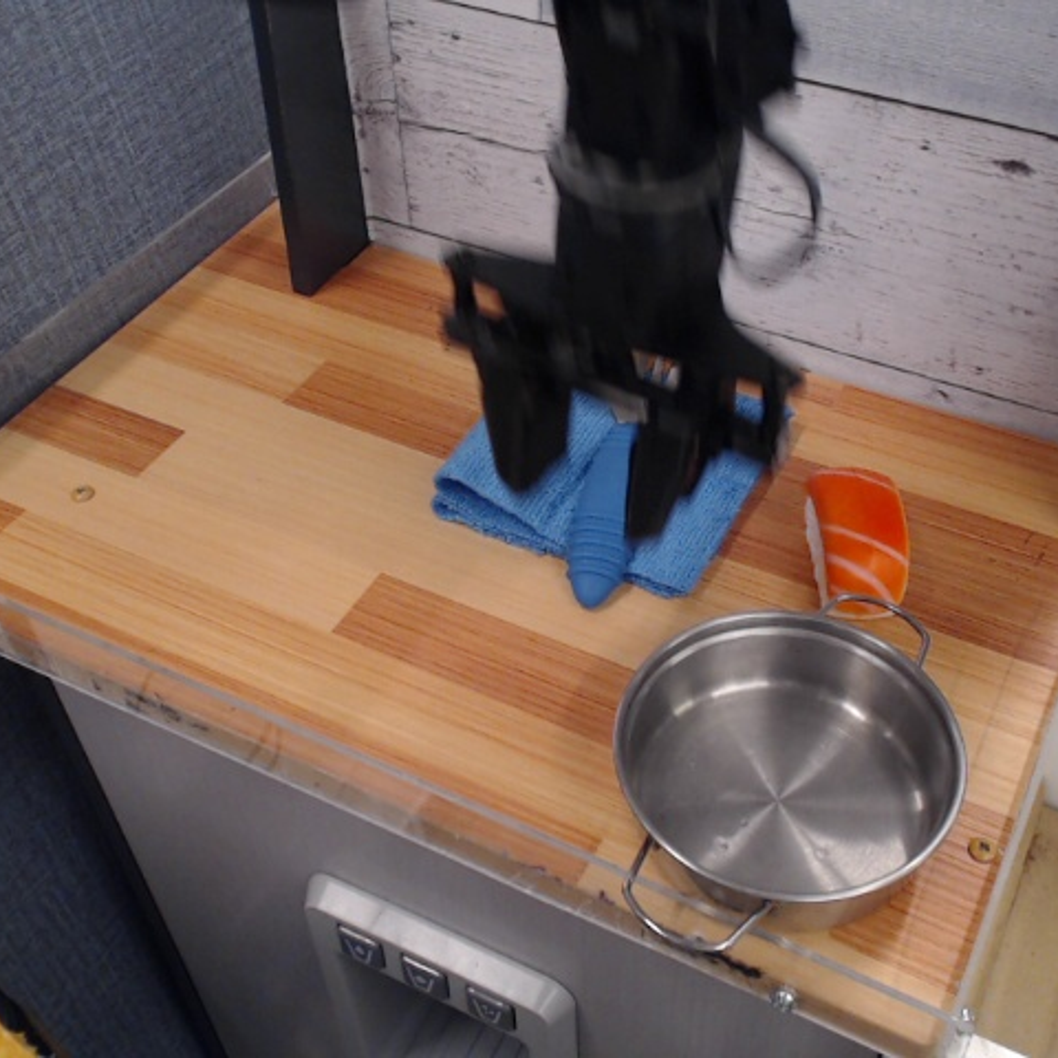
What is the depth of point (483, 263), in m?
0.357
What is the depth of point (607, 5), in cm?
29.1
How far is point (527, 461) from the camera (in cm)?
38.1
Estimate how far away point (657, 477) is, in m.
0.353
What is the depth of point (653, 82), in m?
0.288
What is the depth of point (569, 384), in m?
0.361
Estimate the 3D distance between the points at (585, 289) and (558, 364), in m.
0.032
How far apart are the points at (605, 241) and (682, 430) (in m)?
0.052
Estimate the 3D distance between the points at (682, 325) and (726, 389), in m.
0.020
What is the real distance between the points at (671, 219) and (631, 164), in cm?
1.6
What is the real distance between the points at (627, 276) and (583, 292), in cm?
1.4
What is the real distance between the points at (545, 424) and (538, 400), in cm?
1.3
